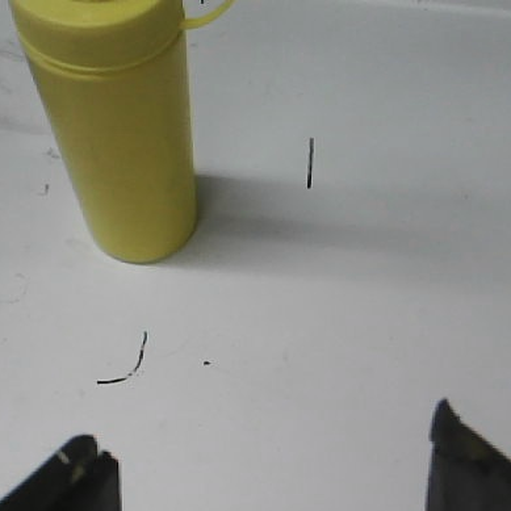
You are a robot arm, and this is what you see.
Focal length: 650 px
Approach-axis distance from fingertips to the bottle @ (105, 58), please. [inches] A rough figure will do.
6 inches.
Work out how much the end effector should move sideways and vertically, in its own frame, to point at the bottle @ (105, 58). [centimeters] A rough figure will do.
Left: 6 centimeters, then up: 7 centimeters.
